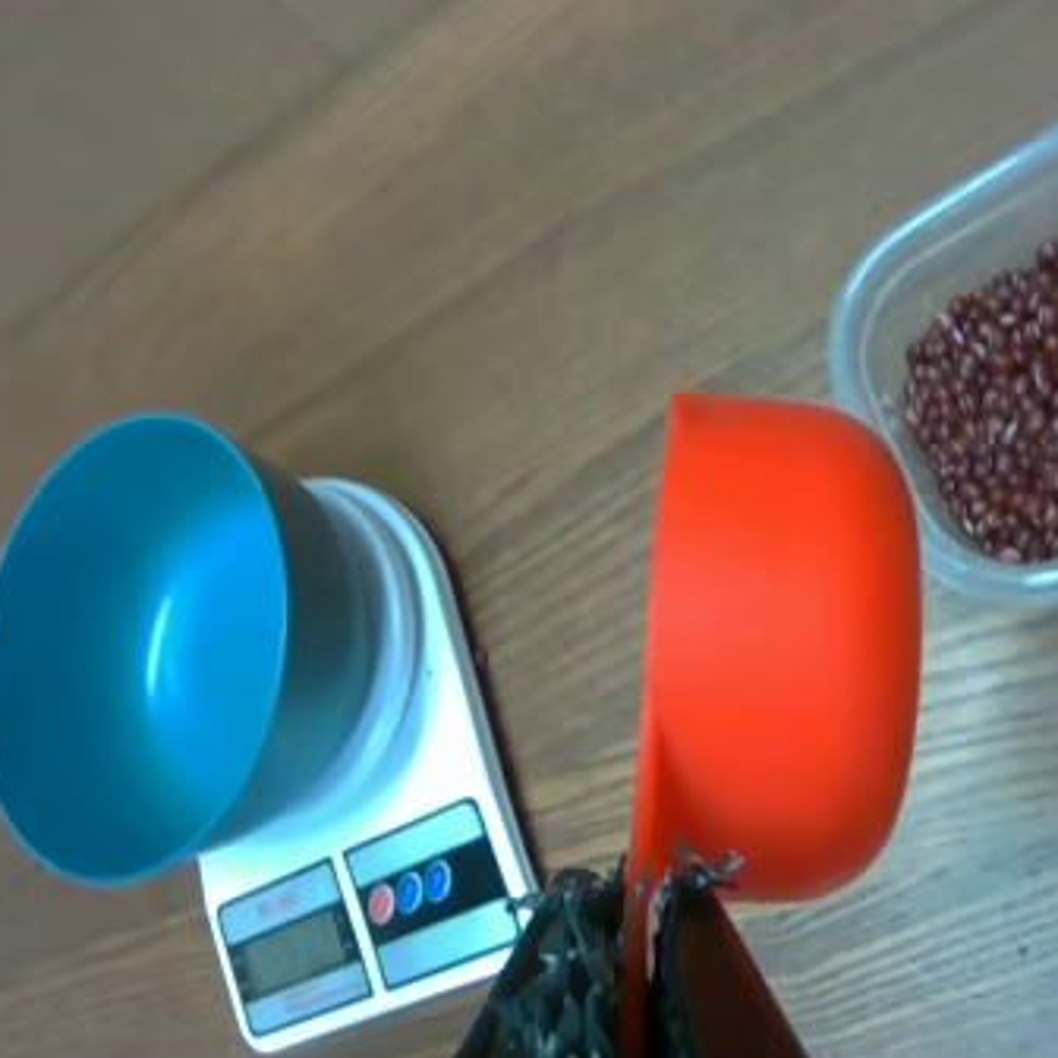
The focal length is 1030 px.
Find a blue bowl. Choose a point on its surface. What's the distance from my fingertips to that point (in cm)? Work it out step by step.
Where the fingertips would meet: pixel (654, 927), depth ≈ 9.5 cm
Blue bowl: pixel (177, 653), depth ≈ 43.1 cm
Forward = object depth - fingertip depth = 43.1 - 9.5 = 33.6 cm
Right of the fingertips ≈ -20.2 cm
Down from the fingertips ≈ 0.8 cm
Distance = sqrt(forward^2 + right^2 + down^2) = sqrt(33.6^2 + (-20.2)^2 + 0.8^2) = 39.2 cm
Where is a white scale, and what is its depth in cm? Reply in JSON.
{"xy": [366, 917], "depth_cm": 39.3}
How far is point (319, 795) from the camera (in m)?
0.379
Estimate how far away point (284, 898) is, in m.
0.410
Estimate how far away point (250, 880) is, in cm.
41.9
